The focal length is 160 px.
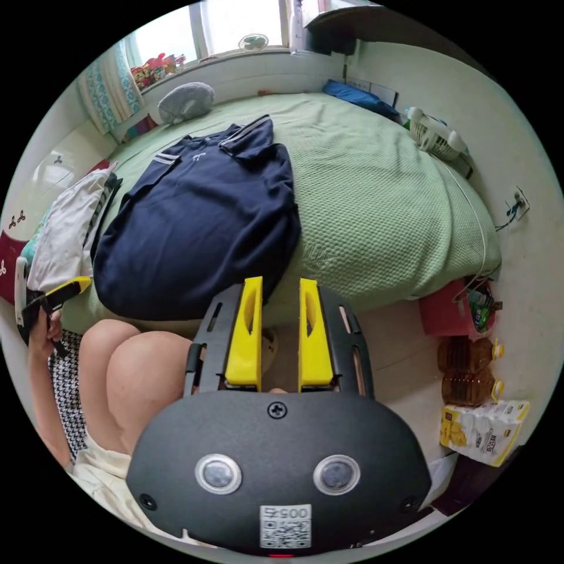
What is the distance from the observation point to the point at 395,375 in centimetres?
56.3

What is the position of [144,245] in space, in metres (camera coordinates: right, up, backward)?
(-0.241, 0.069, -0.219)

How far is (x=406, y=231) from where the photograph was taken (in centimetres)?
22.4

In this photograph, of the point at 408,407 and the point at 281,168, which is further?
the point at 408,407

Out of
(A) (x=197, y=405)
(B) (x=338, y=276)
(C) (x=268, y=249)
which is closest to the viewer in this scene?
(A) (x=197, y=405)

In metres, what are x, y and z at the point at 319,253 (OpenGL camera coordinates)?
(0.050, 0.046, -0.225)

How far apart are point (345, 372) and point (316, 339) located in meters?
0.02

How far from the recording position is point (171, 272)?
8.28 inches

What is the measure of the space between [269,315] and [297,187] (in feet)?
0.72

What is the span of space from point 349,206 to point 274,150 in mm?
185

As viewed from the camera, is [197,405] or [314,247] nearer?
[197,405]

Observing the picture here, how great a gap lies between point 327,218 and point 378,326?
0.60 metres

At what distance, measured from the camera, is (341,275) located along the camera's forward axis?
0.764ft

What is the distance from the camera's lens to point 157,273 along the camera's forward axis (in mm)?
211

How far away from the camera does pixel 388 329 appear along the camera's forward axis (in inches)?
24.83

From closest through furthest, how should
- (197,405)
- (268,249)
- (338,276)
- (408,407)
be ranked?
(197,405) < (268,249) < (338,276) < (408,407)

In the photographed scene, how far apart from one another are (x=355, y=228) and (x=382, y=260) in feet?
0.21

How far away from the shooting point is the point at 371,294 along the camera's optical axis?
244 mm

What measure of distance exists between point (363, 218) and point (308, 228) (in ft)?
0.32

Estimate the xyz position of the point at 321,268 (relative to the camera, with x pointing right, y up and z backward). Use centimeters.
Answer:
(5.4, 2.5, -22.7)

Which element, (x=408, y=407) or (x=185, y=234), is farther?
(x=408, y=407)

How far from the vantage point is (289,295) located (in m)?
0.23

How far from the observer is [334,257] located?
0.23 m
